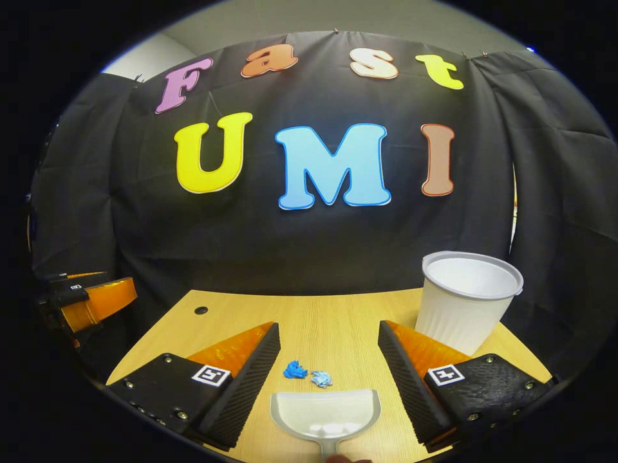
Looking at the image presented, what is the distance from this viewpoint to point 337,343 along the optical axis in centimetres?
43.4

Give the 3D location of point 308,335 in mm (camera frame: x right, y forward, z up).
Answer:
(-7, 472, -307)

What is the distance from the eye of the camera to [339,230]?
621 millimetres

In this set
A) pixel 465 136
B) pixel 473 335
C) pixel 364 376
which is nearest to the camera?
pixel 473 335

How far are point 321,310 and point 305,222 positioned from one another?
0.311m

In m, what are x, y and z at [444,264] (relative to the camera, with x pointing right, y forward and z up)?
(0.281, 0.356, -0.078)

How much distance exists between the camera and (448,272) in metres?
0.351

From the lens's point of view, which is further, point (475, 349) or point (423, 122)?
point (423, 122)

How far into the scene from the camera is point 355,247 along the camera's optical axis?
631mm

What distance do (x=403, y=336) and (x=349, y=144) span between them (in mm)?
592

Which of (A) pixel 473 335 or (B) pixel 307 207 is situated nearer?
(A) pixel 473 335

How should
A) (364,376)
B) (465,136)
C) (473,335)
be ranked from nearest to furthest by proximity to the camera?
(473,335), (364,376), (465,136)

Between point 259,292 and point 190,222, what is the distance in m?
0.369

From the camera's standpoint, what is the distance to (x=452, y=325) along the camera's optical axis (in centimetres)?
24.7

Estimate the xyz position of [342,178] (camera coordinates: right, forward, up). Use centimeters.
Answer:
(9.5, 58.3, 17.8)

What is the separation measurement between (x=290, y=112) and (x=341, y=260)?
22.40 inches

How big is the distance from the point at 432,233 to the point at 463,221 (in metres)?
0.148

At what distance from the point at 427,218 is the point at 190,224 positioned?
0.805m

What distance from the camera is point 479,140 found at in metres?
0.514

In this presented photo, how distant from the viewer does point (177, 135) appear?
56.2 centimetres

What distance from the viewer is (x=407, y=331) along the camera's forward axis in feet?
0.356

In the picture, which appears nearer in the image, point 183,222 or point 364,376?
point 364,376

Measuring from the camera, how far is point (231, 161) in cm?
58.0
